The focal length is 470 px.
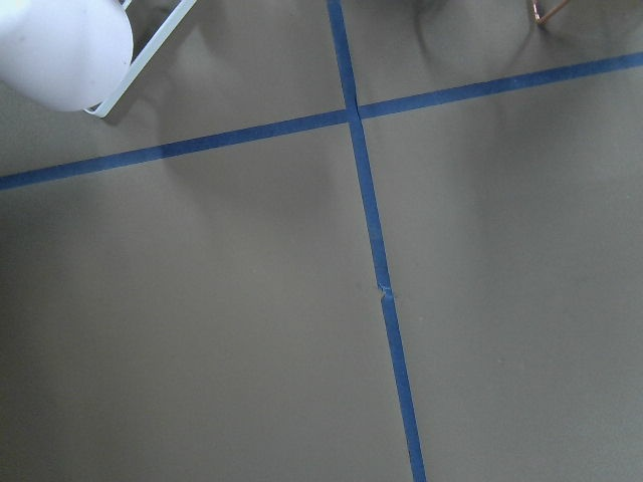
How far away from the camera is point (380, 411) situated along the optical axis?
14.31 inches

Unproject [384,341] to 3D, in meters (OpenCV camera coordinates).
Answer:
(0.048, 0.075, 0.359)

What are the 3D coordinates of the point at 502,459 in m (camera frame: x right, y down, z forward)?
(0.142, 0.169, 0.366)

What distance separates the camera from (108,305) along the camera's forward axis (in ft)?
1.179

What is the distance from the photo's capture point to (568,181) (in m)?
0.346

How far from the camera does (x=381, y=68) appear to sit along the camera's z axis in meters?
0.342

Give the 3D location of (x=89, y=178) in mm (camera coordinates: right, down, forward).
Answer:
(-174, -49, 351)

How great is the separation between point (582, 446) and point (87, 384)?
1.278 feet

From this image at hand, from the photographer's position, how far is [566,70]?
0.339 meters

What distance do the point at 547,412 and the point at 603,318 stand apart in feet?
0.275

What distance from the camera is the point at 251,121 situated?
0.346 m

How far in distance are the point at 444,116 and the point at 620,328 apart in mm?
210

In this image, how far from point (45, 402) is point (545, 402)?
39.0 cm

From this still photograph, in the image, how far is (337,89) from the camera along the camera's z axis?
34.3 centimetres

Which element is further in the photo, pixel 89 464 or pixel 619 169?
pixel 89 464

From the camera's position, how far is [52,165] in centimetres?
35.1

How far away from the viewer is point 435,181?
0.348 meters

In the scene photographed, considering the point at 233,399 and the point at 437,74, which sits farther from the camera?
the point at 233,399

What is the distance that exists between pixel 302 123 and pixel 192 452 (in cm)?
27.0

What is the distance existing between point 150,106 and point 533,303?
324mm
